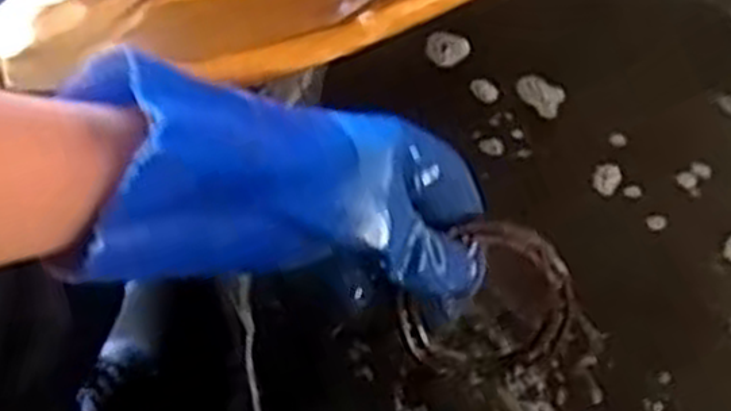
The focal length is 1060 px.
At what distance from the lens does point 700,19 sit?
0.707m

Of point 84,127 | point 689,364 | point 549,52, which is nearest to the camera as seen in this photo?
point 84,127

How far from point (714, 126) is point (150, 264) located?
0.392 meters

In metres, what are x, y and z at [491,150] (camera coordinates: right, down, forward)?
(0.076, -0.034, 0.660)

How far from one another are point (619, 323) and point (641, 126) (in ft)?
0.428

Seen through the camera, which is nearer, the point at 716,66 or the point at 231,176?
the point at 231,176

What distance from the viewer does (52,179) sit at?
0.411 m

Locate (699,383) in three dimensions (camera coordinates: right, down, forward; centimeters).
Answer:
(18.1, 9.6, 60.7)

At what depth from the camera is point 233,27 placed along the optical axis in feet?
1.785

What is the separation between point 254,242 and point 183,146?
0.239ft

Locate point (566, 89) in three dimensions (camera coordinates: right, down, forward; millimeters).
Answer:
(127, -74, 686)

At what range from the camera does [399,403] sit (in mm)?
595

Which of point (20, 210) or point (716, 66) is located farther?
point (716, 66)

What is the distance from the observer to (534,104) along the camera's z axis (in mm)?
680

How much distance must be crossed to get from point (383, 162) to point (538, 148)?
19.8 centimetres

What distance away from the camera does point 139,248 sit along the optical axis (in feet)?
1.417

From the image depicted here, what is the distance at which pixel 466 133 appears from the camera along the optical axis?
2.188 feet

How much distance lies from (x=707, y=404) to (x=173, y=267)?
0.317 metres

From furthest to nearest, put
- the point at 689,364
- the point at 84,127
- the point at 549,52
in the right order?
1. the point at 549,52
2. the point at 689,364
3. the point at 84,127

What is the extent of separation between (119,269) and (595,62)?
377 mm

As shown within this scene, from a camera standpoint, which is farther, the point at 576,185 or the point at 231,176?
the point at 576,185

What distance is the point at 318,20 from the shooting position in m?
0.549

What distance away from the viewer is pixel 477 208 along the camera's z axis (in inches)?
22.00
